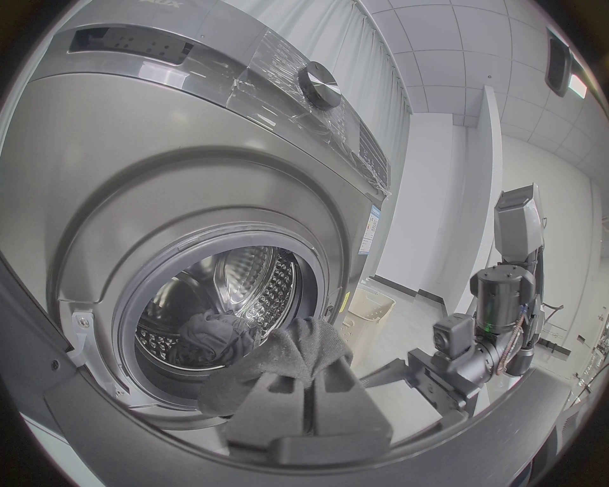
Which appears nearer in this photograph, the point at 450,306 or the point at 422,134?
the point at 450,306

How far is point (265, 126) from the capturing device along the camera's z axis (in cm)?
12.6

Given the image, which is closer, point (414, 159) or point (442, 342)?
point (442, 342)

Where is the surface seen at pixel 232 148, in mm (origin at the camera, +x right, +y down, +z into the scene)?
(-59, -77, 117)

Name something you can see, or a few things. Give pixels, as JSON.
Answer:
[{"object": "cloth", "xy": [298, 346]}]

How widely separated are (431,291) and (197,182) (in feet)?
9.399

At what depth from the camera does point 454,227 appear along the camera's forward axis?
69.80 inches

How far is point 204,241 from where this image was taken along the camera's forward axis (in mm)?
129

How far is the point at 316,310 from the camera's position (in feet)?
0.993

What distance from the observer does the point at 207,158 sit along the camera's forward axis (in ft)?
0.366

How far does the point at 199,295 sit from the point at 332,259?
1.277 feet

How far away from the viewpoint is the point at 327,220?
0.797 feet

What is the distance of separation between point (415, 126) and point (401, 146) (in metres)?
0.653

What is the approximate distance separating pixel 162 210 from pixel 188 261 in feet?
0.155

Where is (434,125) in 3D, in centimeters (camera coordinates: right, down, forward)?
(197.5, -178.9, 174.0)

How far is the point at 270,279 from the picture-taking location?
0.553m

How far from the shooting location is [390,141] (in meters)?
1.554

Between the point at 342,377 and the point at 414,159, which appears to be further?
the point at 414,159
